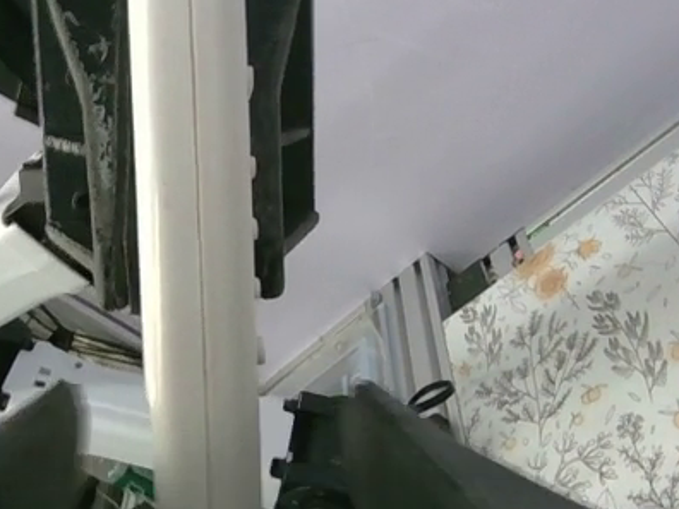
**Give me the range from the camera to the surface at (174, 194).**
99 millimeters.

**Order the surface at (525, 165) and the surface at (100, 449) by distance to the camera: which is closest?**
The surface at (100, 449).

**How far back from the lens is the surface at (585, 487)?**
489 millimeters.

**depth from camera for the surface at (175, 275)**
99 millimeters.

**What's the camera's distance to the surface at (14, 124)?**
682 millimeters.

**please estimate depth for the surface at (402, 170)**
733 millimeters.

